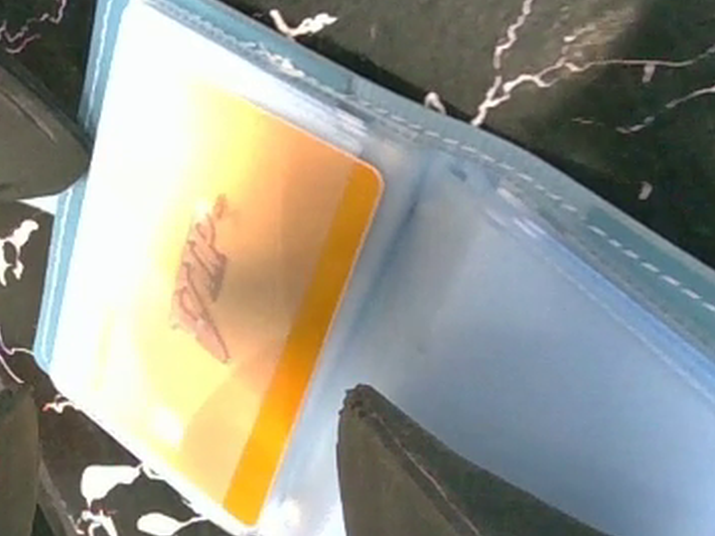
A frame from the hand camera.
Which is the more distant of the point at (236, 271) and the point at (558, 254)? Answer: the point at (236, 271)
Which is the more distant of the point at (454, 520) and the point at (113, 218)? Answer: the point at (113, 218)
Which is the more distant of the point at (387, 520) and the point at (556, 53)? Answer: the point at (556, 53)
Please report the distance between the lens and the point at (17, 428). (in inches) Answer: roughly 4.7in
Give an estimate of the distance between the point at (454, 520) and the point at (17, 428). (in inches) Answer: roughly 2.6in
